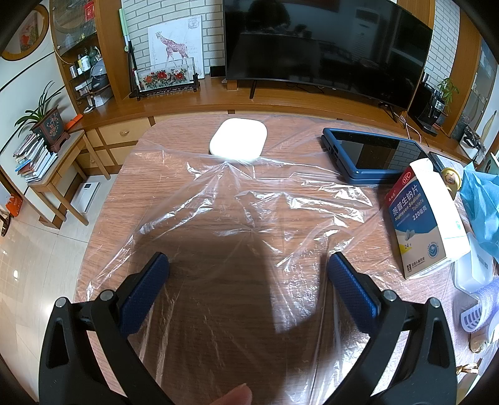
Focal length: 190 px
Tell me whether the white rounded box near (238, 142) is left or right of the blue case near (374, 154) in the image.
left
Is the width of the white rounded box near (238, 142) smaller than 18 millimetres? True or false?
false
